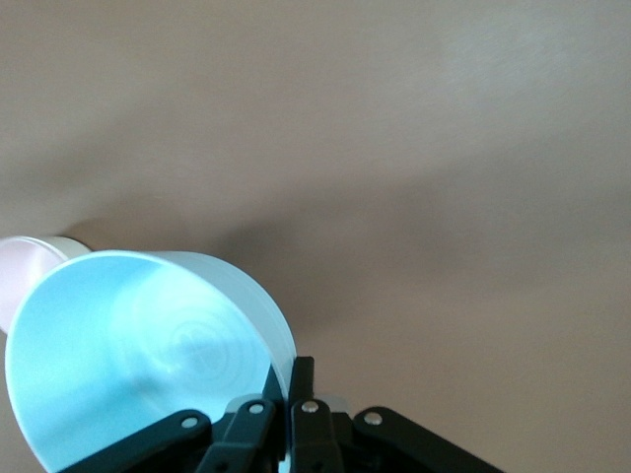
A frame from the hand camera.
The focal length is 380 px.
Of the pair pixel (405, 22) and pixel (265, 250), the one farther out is pixel (265, 250).
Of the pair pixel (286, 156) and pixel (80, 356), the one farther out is pixel (286, 156).
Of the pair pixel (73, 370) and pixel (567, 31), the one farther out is pixel (567, 31).
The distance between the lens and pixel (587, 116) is 29 cm.
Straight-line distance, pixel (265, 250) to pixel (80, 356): 21 cm.
